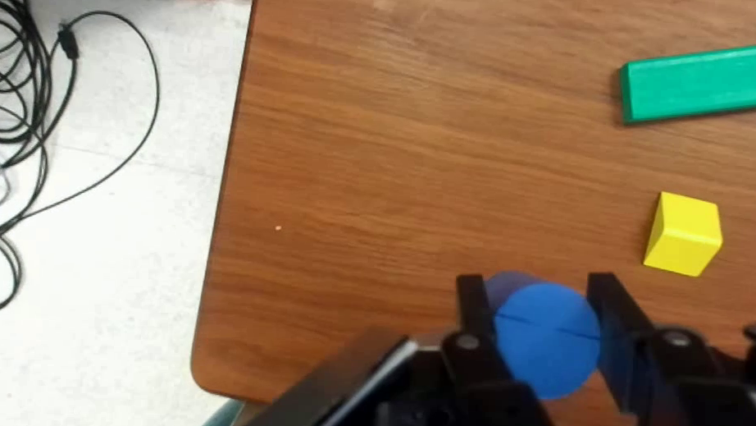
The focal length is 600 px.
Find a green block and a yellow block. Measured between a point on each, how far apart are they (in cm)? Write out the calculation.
Green block: pixel (754, 76), depth ≈ 29.6 cm
Yellow block: pixel (685, 242), depth ≈ 29.8 cm
Difference in the image plane ≈ 8.8 cm
Depth difference = 29.8 - 29.6 = 0.2 cm
Total distance = √(difference in the image plane² + depth difference²) = √(8.8² + 0.2²) = 8.8 cm
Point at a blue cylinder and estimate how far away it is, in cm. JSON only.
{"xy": [546, 324], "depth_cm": 15.8}
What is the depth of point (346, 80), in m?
0.319
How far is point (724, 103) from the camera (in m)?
0.298
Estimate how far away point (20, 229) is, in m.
1.125
